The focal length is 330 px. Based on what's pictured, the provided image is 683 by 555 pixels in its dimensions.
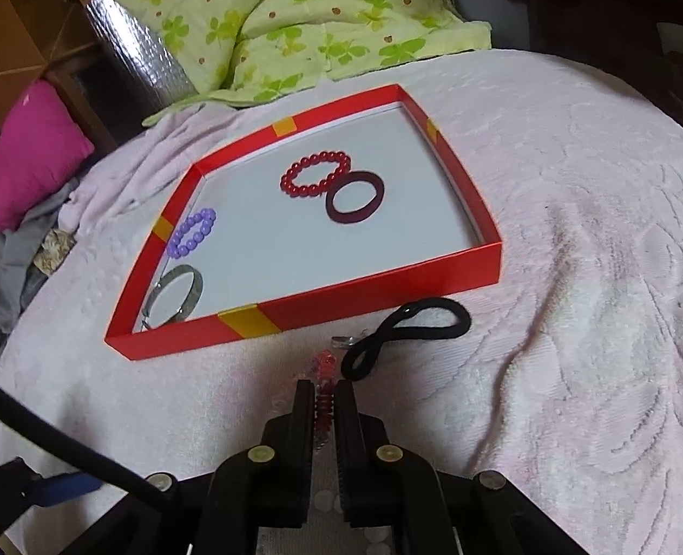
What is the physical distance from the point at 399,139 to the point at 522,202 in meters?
0.13

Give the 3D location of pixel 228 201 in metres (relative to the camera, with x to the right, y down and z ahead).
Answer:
(-0.111, -0.076, 0.310)

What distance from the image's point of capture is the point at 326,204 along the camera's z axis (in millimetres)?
242

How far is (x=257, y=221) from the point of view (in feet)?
0.87

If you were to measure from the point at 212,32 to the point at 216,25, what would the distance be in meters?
0.02

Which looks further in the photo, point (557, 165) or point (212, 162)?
point (212, 162)

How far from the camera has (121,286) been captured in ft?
1.02

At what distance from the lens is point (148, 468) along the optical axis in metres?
0.15

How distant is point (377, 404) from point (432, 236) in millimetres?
103

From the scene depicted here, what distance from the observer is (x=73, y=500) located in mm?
145

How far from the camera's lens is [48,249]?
0.52 metres

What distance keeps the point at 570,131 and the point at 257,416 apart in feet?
1.11

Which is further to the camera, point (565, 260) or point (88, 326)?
point (88, 326)

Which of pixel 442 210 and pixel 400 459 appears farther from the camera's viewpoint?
pixel 442 210

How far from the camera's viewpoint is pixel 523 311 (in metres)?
0.15

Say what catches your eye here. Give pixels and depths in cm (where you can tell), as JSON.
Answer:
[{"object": "green floral quilt", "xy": [270, 7]}, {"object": "dark bangle", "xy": [354, 202]}, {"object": "towel", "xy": [584, 300], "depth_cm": 13.6}, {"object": "red bead bracelet", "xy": [315, 173]}, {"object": "grey-green bangle", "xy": [175, 293]}, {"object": "red tray", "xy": [356, 290], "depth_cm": 16.0}]

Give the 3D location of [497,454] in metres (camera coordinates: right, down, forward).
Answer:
(0.062, 0.067, 0.106)

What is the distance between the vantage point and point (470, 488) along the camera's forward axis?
6.7 centimetres
